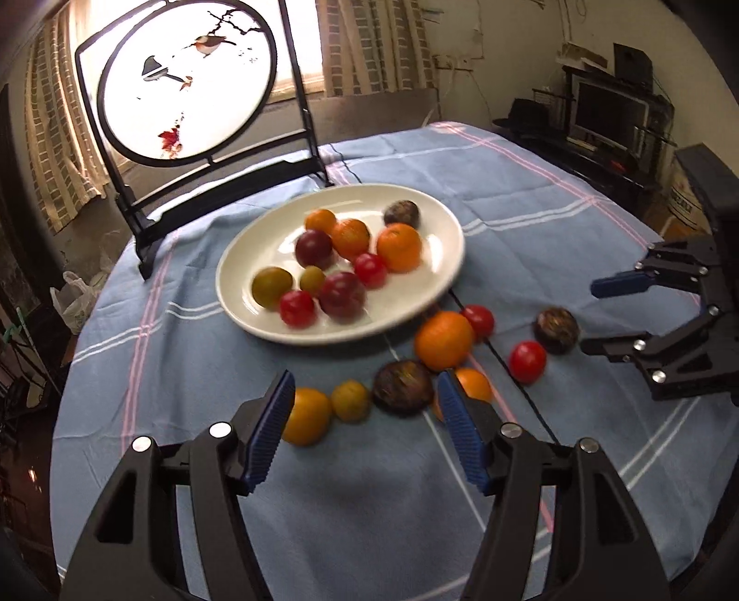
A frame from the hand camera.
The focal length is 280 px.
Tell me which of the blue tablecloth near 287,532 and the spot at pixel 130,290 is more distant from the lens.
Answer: spot at pixel 130,290
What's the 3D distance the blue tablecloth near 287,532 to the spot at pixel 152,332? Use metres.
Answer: 0.270
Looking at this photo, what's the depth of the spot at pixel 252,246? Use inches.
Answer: 12.6
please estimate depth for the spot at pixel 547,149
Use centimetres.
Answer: 87.8
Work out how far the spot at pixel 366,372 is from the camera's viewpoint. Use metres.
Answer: 0.210
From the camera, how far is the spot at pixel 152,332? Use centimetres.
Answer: 26.8
